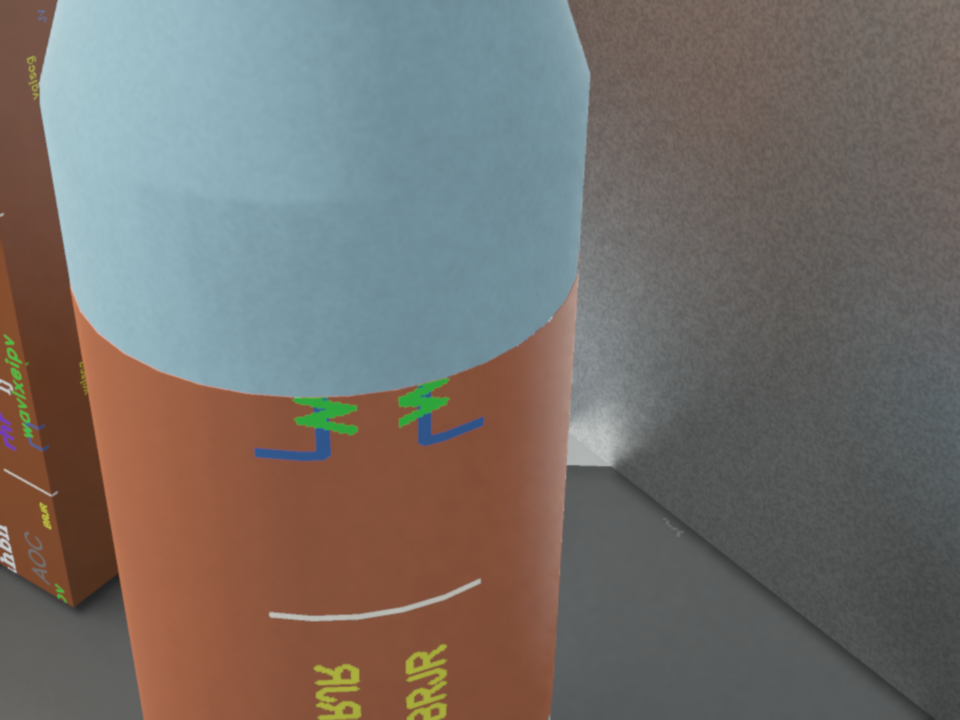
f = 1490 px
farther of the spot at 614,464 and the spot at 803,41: the spot at 614,464
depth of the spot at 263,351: 15 cm
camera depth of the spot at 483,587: 18 cm
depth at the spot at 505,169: 15 cm
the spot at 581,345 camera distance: 32 cm
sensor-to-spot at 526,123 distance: 15 cm
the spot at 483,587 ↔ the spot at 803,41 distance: 11 cm
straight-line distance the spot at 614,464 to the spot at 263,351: 18 cm
